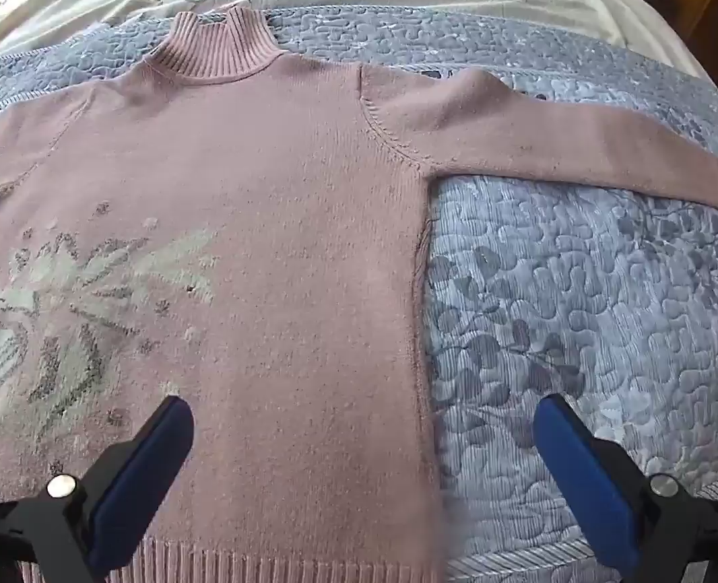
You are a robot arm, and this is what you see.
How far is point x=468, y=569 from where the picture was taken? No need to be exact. 22 cm.
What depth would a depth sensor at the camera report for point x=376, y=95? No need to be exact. 40 cm.
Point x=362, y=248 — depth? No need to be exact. 31 cm.
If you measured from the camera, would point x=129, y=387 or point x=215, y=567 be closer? Point x=215, y=567.
